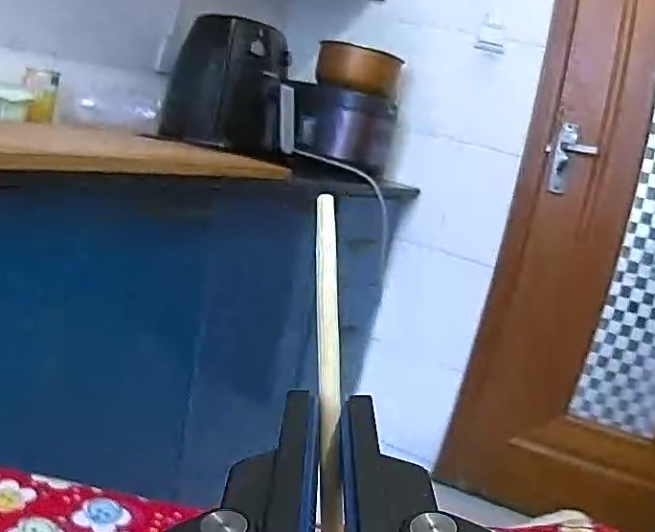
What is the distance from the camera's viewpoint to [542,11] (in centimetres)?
136.1

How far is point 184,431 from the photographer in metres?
0.994

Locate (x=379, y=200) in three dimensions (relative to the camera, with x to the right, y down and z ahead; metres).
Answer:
(0.120, -0.150, 1.354)

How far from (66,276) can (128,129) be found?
424 millimetres

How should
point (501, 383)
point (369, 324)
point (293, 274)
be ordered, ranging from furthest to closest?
point (369, 324) > point (501, 383) > point (293, 274)

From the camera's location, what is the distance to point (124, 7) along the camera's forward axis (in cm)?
117.3

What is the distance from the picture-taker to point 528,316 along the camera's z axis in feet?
4.746

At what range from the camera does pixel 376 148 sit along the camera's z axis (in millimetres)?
1455

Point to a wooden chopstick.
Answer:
(327, 309)

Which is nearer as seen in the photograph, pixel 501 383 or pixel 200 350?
pixel 200 350

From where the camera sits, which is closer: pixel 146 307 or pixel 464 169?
pixel 146 307

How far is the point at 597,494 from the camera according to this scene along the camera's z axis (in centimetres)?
139.5

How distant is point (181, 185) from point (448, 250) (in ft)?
2.995

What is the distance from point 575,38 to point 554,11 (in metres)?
0.091

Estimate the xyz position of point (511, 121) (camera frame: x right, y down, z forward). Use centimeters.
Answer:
(47.2, -37.1, 143.6)

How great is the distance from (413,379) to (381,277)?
305mm

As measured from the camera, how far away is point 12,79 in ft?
3.269

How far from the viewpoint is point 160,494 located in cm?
97.8
